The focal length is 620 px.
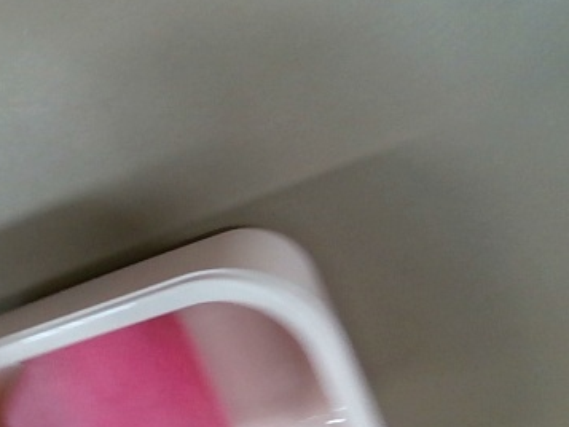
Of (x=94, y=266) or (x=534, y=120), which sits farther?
(x=94, y=266)

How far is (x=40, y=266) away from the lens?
0.440 m

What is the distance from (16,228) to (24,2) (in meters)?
0.155

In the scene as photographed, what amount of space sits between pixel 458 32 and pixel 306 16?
8.7 cm

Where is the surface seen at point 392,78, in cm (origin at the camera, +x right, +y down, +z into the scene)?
(6.3, -8.0, 38.5)

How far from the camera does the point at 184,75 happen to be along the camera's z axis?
0.392 meters

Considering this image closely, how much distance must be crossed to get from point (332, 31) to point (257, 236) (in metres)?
0.136

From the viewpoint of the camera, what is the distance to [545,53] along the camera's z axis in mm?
375

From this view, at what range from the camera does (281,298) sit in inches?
11.22

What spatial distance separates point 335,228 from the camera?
41.8 centimetres

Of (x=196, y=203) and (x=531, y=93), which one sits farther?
(x=196, y=203)

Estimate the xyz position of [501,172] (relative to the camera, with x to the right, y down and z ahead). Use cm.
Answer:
(13.2, -2.4, 39.9)

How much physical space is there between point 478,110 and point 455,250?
0.298 feet

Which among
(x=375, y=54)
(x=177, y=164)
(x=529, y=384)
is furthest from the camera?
(x=529, y=384)

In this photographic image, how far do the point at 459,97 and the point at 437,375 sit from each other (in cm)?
19.5

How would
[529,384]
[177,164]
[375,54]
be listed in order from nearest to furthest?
[375,54], [177,164], [529,384]

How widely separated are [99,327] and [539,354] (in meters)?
0.304

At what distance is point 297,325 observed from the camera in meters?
0.285

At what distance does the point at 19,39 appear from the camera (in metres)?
0.392

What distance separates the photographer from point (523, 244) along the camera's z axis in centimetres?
41.3

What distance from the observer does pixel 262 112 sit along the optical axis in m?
0.396

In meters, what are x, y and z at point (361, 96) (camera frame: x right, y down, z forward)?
(0.045, -0.071, 0.390)

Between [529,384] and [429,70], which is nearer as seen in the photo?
[429,70]
